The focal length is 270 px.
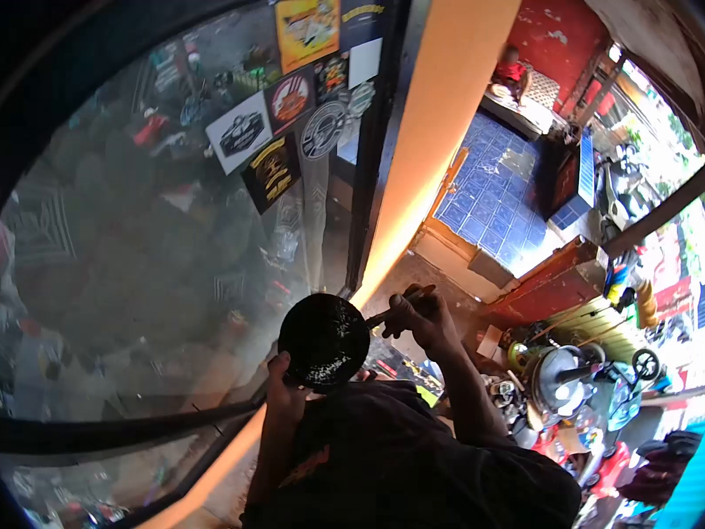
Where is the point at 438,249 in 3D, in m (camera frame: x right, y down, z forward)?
(0.577, -0.103, 1.766)

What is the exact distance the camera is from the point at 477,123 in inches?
108.85

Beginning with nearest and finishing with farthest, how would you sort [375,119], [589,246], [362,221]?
[375,119], [362,221], [589,246]

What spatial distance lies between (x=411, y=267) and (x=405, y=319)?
64.95 inches

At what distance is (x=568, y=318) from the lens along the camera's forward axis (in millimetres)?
1251

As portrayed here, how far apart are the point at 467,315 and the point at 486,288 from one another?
0.274m

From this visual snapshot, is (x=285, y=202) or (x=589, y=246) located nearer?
(x=285, y=202)

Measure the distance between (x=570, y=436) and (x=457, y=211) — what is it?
1946 millimetres

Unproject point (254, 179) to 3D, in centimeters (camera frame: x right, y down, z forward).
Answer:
(-10.0, -8.7, 25.6)

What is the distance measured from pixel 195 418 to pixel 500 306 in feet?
5.864

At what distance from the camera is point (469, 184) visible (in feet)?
7.369

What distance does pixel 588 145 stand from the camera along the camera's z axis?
202.8 centimetres

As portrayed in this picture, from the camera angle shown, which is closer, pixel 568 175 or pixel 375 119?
pixel 375 119

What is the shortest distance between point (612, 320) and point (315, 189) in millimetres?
1598

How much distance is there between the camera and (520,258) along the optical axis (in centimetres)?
202.8

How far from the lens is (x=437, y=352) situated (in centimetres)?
34.6

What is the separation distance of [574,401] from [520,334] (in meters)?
0.624

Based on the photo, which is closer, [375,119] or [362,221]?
[375,119]

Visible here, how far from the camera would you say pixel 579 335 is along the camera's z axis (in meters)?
1.290

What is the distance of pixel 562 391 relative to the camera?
40.83 inches

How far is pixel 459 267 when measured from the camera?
68.97 inches

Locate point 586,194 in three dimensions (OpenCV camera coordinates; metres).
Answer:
(2.120, -0.653, 1.719)

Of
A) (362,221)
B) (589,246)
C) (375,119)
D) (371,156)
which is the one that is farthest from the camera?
(589,246)
